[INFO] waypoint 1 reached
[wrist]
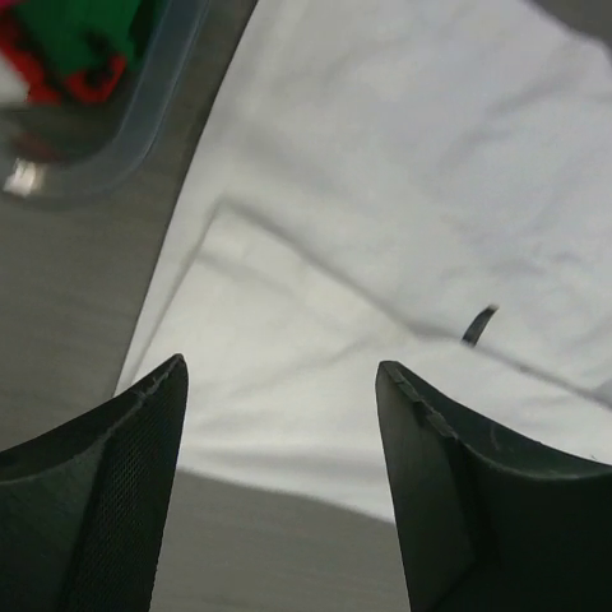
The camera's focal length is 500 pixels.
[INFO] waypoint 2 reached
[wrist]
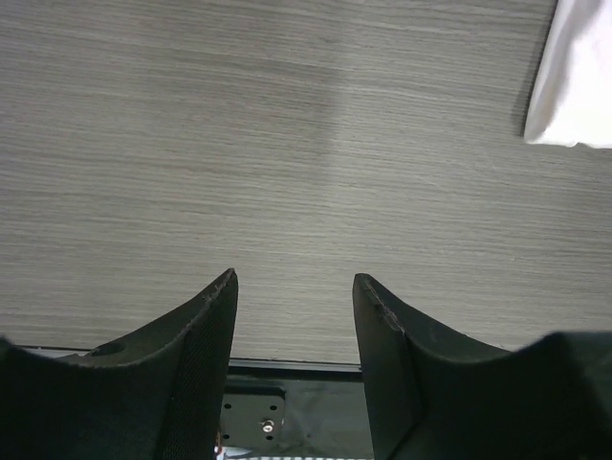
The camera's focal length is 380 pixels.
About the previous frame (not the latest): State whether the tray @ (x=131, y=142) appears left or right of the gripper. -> Left.
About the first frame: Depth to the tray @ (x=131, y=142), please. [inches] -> Maybe 7.3 in.
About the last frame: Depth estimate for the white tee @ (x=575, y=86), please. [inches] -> 8.9 in from the camera.
